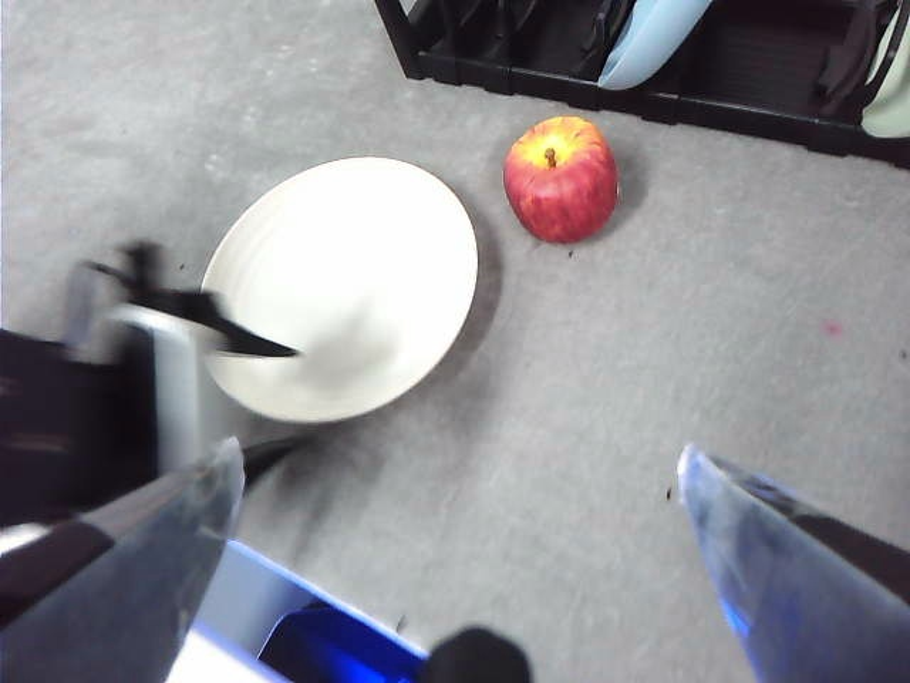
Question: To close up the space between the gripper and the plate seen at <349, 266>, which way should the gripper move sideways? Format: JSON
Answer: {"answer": "left"}

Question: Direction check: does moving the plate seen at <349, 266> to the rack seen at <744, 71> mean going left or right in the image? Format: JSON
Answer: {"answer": "right"}

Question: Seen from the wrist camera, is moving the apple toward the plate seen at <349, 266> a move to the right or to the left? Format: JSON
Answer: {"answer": "left"}

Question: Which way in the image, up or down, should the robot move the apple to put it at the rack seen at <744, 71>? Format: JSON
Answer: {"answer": "up"}

